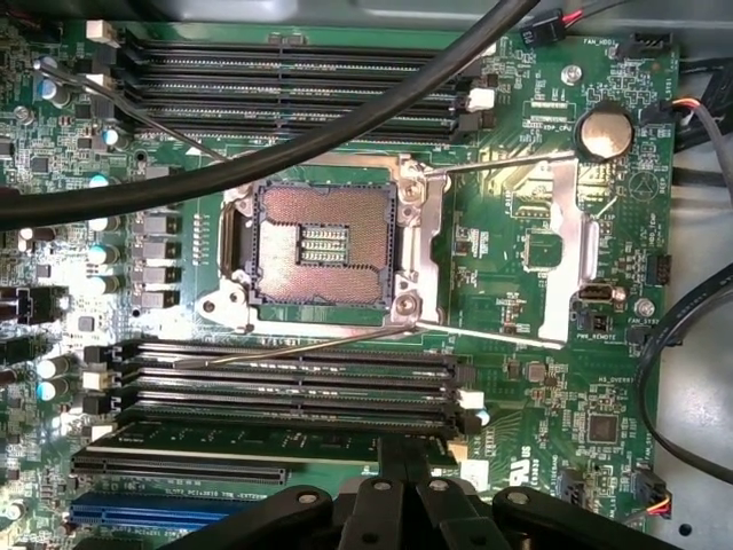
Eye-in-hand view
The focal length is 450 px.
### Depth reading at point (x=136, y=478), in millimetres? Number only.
195

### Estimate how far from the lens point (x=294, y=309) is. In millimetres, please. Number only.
191

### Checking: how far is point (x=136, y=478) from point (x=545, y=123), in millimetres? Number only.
232

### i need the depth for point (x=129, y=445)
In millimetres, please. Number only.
168

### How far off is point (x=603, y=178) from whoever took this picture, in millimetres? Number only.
187

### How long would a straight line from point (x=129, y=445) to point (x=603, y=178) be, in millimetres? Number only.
215

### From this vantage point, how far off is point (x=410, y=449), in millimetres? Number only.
129

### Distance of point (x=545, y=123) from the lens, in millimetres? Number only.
186

